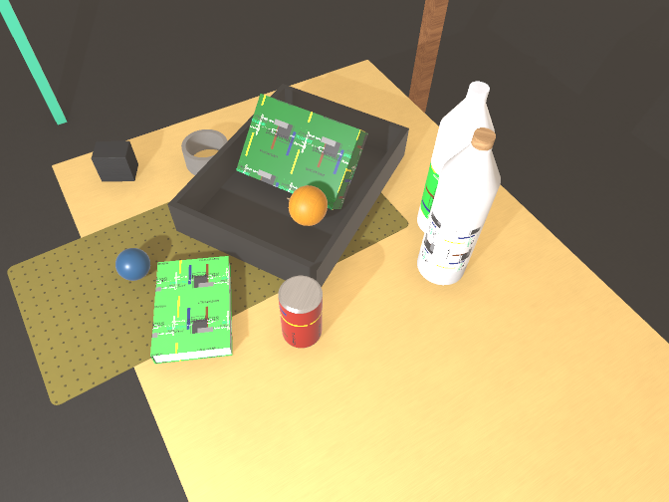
### Between the book located at <192, 310> and the block located at <114, 161>, which is nearer the lens? Reply in plain English.
Should be the book.

### distance from camera to the box located at <301, 149>? (Unit: cm) Reply in plain English.
About 98.1 cm from the camera.

### The block located at <114, 161> is how far from the book located at <192, 310>? (Unit: cm) Reply in plain English.
About 36.9 cm.

### Depth ordering question: pixel <188, 137> in front of the can located at <301, 311> relative to the camera? Write 1 for yes and 0 for no.
0

### Work out which of pixel <200, 162> and pixel <316, 452> is closer to the camera. Reply in plain English.
Closer: pixel <316, 452>

### Compare pixel <607, 360> with pixel <209, 107>: which one is closer to the camera? Reply in plain English.
Pixel <607, 360>, by the look of it.

